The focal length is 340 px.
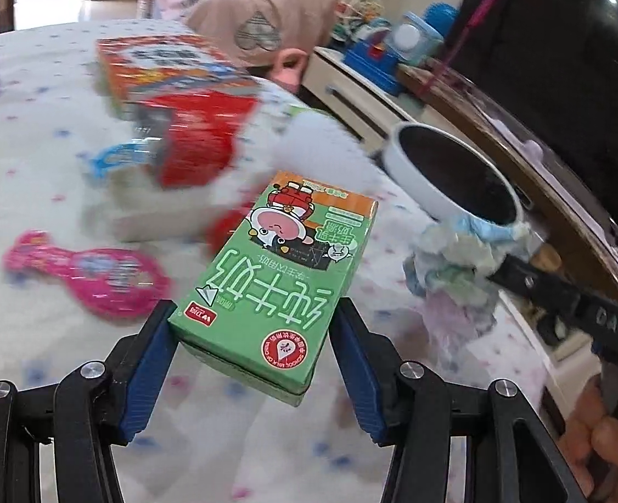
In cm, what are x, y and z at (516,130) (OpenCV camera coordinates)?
(73.9, -38.7, 95.8)

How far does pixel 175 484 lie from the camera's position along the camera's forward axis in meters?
0.120

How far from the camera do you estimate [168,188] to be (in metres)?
0.193

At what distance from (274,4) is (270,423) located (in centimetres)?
150.7

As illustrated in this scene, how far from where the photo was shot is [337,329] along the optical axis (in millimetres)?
103

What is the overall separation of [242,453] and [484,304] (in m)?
0.142

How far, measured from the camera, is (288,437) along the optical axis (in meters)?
0.157

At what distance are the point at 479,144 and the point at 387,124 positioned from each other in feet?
1.192

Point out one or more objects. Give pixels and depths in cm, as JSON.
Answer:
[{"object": "green milk carton", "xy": [276, 282], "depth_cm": 10.4}, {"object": "red snack bag", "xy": [197, 144], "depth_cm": 16.6}, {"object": "white-rimmed bin", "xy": [455, 177], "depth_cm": 47.8}, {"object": "pink wrapper", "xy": [87, 271], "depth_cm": 15.5}]

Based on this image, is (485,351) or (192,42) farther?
(192,42)

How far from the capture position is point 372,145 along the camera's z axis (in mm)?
1220

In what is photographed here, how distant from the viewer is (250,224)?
0.391 ft

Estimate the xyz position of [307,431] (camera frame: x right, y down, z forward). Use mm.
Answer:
(2, 95, 162)

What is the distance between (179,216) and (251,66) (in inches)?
55.29

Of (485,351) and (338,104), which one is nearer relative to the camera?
(485,351)

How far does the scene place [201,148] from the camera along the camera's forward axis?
16.9 cm

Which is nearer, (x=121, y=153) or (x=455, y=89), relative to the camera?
(x=121, y=153)

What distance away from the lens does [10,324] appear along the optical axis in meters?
0.126
